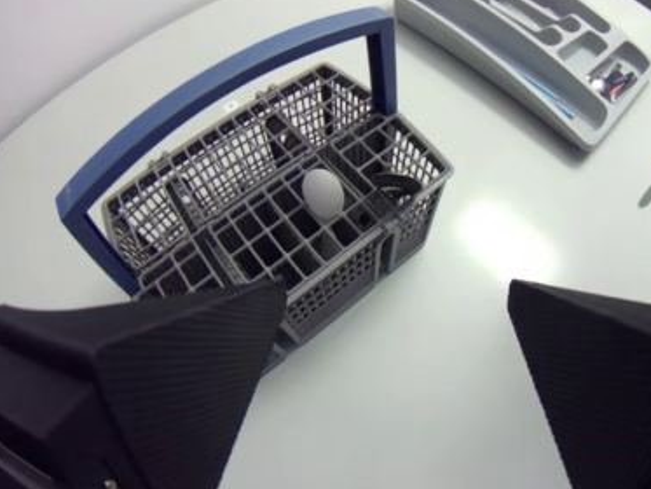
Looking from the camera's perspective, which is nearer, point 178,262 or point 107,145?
point 107,145

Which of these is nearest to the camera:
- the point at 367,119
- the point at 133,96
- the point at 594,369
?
the point at 594,369

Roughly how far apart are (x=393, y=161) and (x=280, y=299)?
0.20 m

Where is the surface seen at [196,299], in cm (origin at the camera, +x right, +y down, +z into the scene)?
(-2.6, 1.2, 7.8)

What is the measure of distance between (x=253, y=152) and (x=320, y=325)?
14.3 cm

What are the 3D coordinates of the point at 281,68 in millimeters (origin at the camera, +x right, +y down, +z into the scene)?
(-63, -224, 477)

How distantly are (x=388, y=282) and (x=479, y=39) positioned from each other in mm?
379

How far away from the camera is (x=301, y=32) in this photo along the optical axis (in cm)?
17.9

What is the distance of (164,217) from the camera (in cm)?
26.2

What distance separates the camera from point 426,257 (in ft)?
1.16

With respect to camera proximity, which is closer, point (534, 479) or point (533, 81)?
point (534, 479)

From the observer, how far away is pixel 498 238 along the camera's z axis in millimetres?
354

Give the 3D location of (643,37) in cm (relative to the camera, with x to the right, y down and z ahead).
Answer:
(57.8, -37.2, 47.9)

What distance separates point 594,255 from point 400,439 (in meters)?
0.26

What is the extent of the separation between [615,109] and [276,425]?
20.02 inches

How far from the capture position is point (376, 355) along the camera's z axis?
0.32 m

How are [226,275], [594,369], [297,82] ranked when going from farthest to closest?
[297,82] > [226,275] > [594,369]

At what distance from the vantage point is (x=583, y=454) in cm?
6.2

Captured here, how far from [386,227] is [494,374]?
175mm

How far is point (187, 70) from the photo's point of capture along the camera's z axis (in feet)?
1.62

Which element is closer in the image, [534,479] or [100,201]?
[534,479]

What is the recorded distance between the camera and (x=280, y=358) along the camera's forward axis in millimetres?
315

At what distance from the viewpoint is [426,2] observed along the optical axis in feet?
1.67
